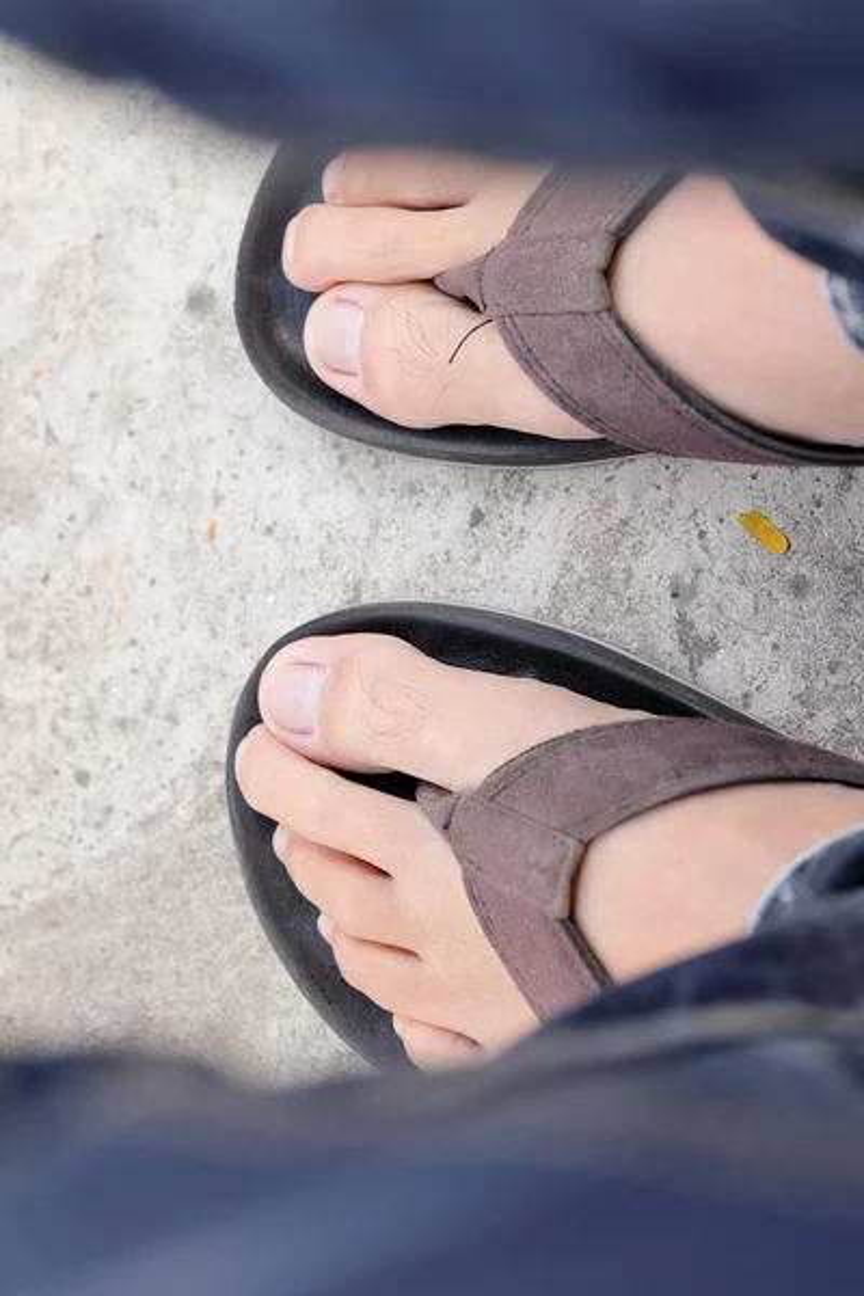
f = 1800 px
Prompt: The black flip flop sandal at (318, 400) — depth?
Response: About 15.3 inches from the camera.

